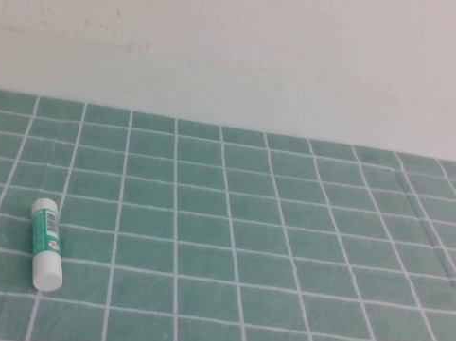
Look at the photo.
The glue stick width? Approximately 1.9 cm
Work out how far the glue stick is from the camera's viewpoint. Approximately 44.8 cm
